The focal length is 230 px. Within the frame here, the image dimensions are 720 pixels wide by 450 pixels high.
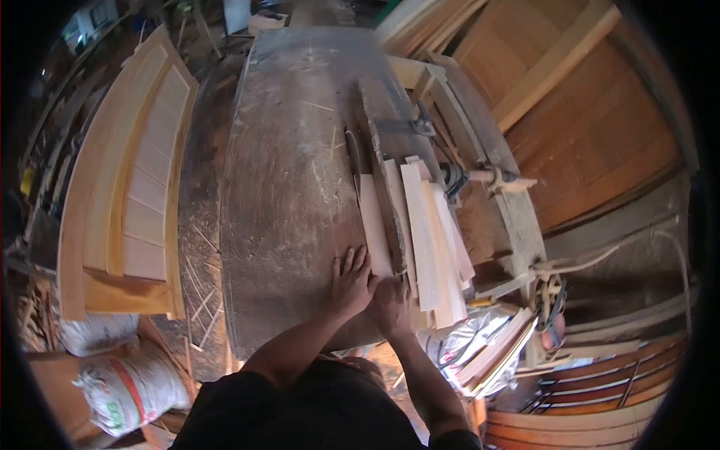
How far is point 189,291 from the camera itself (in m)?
1.179

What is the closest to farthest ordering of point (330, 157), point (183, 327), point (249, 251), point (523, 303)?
1. point (249, 251)
2. point (330, 157)
3. point (523, 303)
4. point (183, 327)

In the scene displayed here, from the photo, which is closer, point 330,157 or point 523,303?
point 330,157

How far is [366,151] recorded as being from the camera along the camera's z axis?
0.700 metres

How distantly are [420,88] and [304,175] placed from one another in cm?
109.0

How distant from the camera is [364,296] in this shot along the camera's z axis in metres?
0.499

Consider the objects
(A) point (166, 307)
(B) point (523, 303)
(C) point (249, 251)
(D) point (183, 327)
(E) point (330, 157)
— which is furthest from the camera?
(D) point (183, 327)

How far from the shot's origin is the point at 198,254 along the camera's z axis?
1268 mm

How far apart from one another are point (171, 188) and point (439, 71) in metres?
1.968

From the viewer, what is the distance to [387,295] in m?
0.533

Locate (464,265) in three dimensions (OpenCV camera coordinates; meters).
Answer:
(0.315, 0.105, 0.601)

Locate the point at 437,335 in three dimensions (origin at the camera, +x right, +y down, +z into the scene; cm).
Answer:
(34.6, 44.6, 84.9)

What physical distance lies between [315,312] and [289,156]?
44.0 centimetres

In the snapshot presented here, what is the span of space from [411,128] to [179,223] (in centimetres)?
156.5

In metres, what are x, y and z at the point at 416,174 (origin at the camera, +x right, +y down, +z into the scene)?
(0.172, -0.151, 0.610)

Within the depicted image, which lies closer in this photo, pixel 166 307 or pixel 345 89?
pixel 345 89

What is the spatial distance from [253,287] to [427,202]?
1.617 ft

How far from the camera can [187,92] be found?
1.526 m

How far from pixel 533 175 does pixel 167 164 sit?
9.844 feet

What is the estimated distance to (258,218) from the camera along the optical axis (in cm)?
56.6

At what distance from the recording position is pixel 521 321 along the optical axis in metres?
0.742

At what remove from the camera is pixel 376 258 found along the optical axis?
0.583 meters

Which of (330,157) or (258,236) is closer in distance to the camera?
(258,236)
